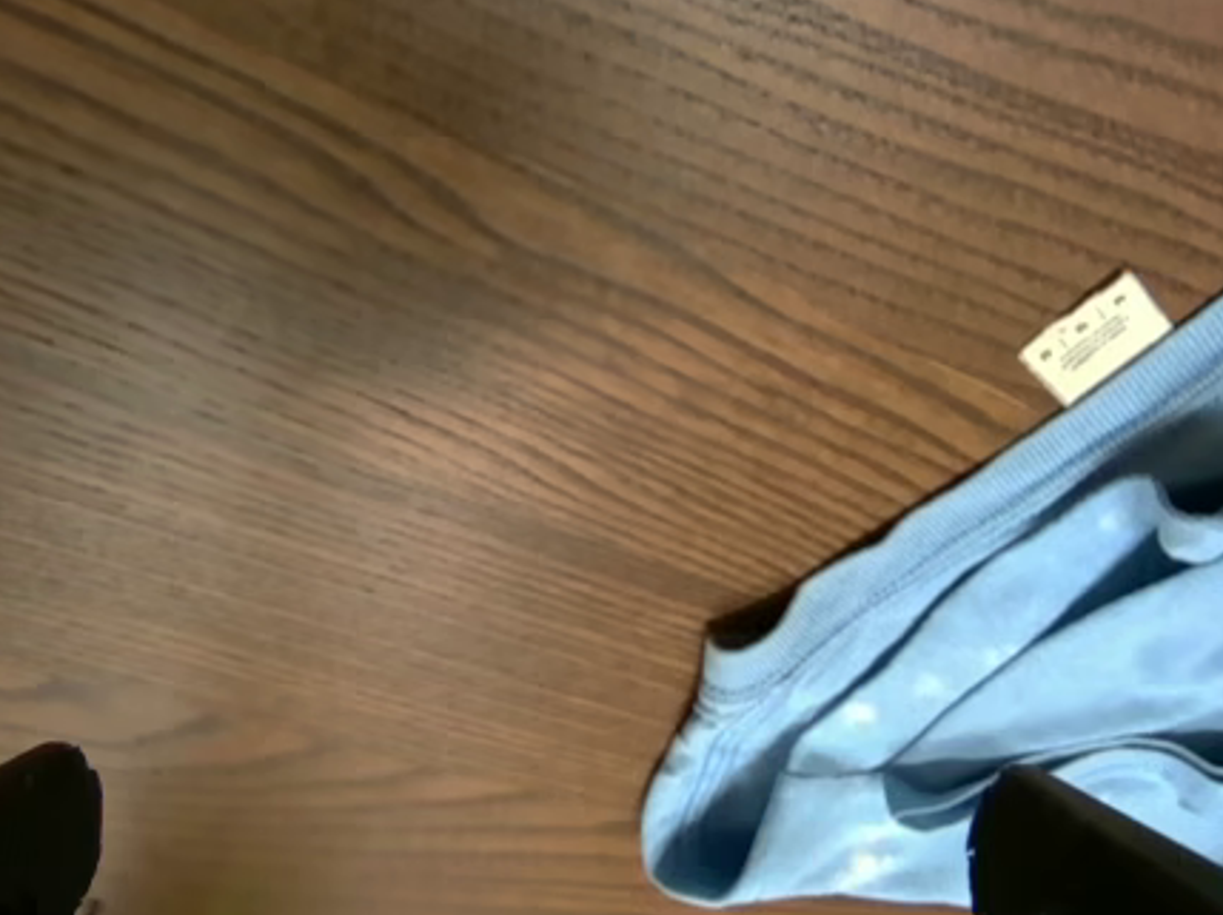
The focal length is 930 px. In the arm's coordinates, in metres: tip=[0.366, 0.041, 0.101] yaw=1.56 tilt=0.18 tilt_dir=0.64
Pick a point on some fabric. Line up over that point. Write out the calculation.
Fabric: pixel (1144, 619)
Spot straight below the gripper: (480, 329)
Offset right in the image ≈ 0.167 m
Offset up in the image ≈ -0.081 m
Image right, in the arm's axes = (cos(yaw), sin(yaw)) = (cos(1.56), sin(1.56)) = (0.011, 1.000)
Image up, in the arm's axes = (-sin(yaw), cos(yaw)) = (-1.000, 0.011)
Move = offset right × image right + offset up × image up = 0.167 × (0.011, 1.000) + (-0.081) × (-1.000, 0.011) = (0.083, 0.166) m
Target = tip + move = (0.366, 0.041) + (0.083, 0.166) = (0.449, 0.207) m
Length of the move = √(0.083² + 0.166²) = 0.186 m
Lined up before moving (within 0.02 m)? 0.186 ≥ 0.02, so no
